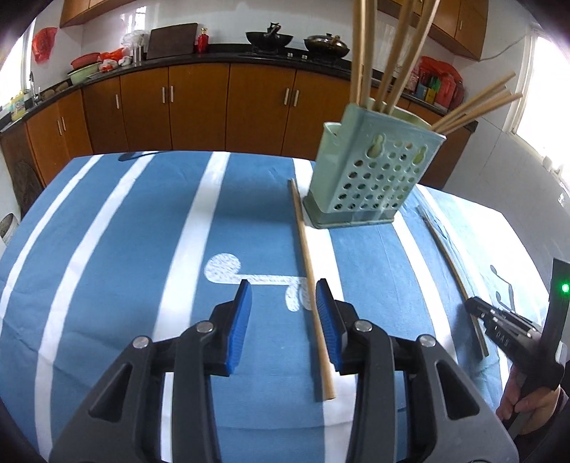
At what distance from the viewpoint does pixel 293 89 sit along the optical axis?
1088 mm

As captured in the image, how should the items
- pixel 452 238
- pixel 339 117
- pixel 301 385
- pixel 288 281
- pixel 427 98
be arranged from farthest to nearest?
pixel 427 98 > pixel 339 117 > pixel 452 238 > pixel 288 281 > pixel 301 385

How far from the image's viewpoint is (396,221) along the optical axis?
0.290 m

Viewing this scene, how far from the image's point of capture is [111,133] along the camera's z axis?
1092mm

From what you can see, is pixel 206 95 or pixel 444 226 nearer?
pixel 444 226

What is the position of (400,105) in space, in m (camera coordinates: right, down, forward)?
(0.776, -0.850, 1.133)

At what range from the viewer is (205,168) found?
296 mm

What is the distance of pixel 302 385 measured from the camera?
5.23 inches

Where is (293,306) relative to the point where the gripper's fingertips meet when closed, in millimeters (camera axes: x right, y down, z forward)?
(8, 28, 49)

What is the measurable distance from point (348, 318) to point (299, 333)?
0.305 ft

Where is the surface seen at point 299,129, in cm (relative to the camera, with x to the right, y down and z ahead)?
(9.7, -66.0, 128.5)

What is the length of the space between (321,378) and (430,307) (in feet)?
0.488

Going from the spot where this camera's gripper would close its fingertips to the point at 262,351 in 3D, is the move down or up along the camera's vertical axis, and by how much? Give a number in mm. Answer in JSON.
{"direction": "down", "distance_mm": 55}

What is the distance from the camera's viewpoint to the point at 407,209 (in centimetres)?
31.7

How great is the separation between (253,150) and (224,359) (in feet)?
4.791

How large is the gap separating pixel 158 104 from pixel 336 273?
1.456 meters

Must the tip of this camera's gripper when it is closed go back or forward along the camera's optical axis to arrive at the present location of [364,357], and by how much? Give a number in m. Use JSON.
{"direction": "back", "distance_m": 0.068}

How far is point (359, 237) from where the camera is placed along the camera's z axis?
25.3cm

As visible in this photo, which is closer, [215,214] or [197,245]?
[197,245]

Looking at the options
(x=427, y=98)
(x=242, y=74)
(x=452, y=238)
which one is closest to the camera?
(x=452, y=238)

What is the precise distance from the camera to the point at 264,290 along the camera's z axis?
18.6cm

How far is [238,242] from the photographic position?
0.217 meters

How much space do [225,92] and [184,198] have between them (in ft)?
3.787

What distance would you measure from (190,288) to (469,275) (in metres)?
0.369

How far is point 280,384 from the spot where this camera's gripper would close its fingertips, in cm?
7.6

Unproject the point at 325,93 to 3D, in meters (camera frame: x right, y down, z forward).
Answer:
(0.243, -0.833, 1.106)
